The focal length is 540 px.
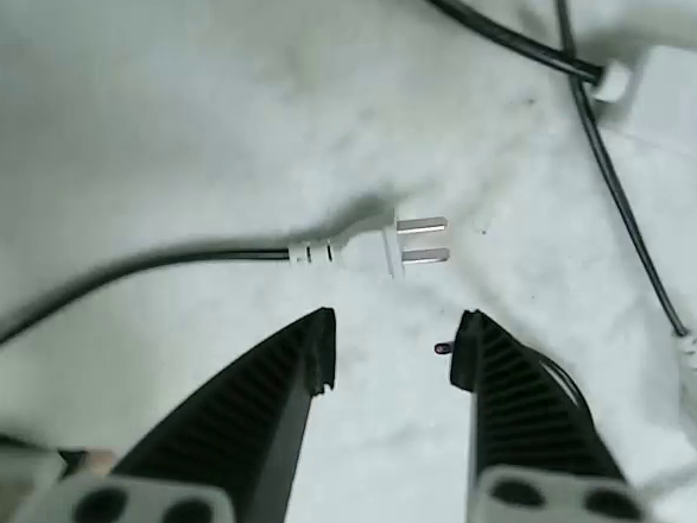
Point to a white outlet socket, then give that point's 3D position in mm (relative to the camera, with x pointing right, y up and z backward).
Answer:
(690, 108), at (101, 45, -158)

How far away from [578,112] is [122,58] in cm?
14.1

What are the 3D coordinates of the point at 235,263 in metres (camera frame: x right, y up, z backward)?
(-0.038, -0.001, -0.181)

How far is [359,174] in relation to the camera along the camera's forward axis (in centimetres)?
17.4

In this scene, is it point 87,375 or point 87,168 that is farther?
point 87,375

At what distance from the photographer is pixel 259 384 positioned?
0.340ft

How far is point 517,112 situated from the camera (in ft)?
0.565

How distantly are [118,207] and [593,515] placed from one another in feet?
0.498

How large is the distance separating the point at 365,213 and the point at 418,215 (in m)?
0.018

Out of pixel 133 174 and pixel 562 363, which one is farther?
pixel 562 363

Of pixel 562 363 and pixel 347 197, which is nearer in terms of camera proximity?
pixel 347 197

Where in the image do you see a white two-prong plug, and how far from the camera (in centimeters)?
[382, 245], 18.3 centimeters

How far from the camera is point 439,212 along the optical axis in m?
0.182

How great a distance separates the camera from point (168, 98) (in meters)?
0.160

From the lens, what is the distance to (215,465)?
0.084 metres

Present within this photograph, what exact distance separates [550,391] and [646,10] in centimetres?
13.2

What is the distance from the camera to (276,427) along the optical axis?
0.093 metres

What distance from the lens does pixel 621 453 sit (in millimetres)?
228

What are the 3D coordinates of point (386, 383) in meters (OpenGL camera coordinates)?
(0.014, -0.046, -0.204)
